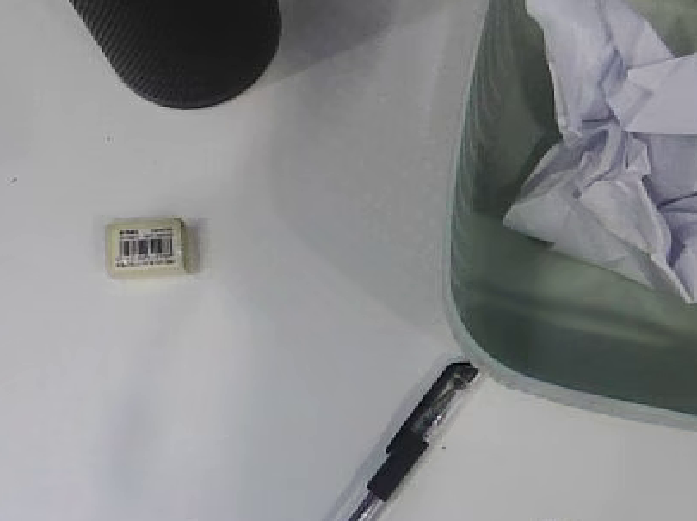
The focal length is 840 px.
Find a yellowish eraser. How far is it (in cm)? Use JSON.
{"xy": [147, 248], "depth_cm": 35.5}
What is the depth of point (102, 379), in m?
0.362
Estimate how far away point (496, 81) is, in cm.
35.5
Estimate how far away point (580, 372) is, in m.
0.350
